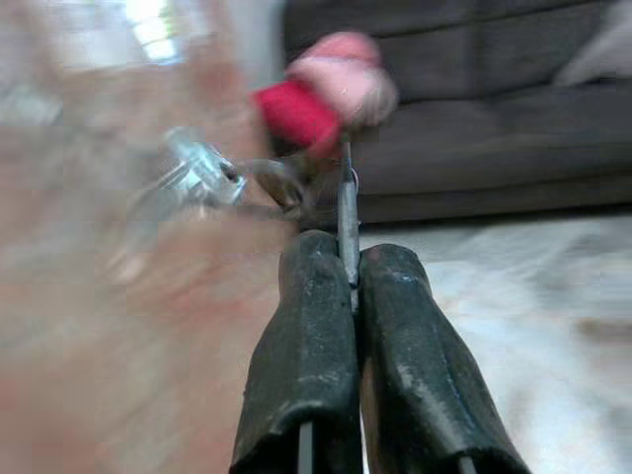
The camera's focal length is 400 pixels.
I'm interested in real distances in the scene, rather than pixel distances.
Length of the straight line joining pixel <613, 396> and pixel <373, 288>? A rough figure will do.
About 111 centimeters.
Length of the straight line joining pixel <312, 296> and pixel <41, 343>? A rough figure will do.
About 33 centimeters.
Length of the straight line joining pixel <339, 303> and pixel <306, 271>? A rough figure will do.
About 1 centimeter.
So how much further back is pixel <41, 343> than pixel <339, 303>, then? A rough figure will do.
About 24 centimeters.
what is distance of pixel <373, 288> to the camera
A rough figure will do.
About 7 centimeters.
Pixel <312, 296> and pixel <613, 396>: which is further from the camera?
Pixel <613, 396>.
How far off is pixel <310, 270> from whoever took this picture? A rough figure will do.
About 8 centimeters.
